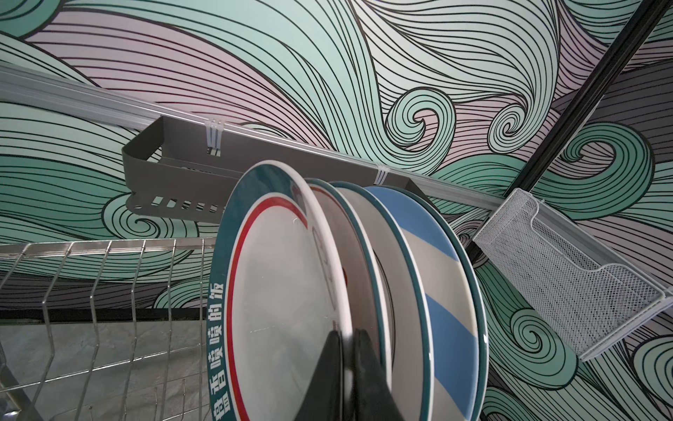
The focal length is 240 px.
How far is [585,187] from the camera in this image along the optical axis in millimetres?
485

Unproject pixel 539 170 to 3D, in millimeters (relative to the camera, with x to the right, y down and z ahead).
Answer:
(444, -80, 545)

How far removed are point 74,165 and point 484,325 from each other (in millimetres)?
530

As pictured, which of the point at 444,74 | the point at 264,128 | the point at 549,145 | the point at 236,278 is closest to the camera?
the point at 236,278

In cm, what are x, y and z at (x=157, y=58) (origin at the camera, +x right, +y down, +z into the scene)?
(-24.3, -17.9, 30.4)

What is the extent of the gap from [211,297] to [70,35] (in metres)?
0.336

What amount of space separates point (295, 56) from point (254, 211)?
0.267 m

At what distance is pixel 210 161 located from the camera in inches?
13.72

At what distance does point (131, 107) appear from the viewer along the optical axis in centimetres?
29.3

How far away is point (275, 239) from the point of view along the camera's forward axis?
0.523 feet

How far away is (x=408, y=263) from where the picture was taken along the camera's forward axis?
0.120m

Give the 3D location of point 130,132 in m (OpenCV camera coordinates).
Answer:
(-0.309, -0.099, 0.336)

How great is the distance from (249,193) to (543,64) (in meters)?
0.568

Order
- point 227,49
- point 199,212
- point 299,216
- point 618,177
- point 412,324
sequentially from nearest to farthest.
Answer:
point 412,324
point 299,216
point 199,212
point 227,49
point 618,177

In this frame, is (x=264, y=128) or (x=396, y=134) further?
(x=396, y=134)

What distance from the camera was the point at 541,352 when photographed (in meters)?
0.512

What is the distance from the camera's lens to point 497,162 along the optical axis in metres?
0.540

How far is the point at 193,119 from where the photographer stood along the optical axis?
32.0 centimetres

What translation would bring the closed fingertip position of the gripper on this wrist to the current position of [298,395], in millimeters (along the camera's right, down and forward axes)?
(-26, 51, 41)

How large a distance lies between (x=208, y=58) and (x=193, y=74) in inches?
1.16

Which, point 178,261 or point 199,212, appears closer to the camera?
point 199,212

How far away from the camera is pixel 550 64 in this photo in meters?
0.445

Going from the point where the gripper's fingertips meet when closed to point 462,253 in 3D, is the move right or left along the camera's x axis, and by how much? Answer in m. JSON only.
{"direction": "right", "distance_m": 0.072}

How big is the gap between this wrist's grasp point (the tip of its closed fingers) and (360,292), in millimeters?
19

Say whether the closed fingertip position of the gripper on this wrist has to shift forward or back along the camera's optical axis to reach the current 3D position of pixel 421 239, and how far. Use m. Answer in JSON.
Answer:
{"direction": "forward", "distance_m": 0.064}

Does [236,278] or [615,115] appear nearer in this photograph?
[236,278]

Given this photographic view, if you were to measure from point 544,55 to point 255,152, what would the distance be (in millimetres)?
537
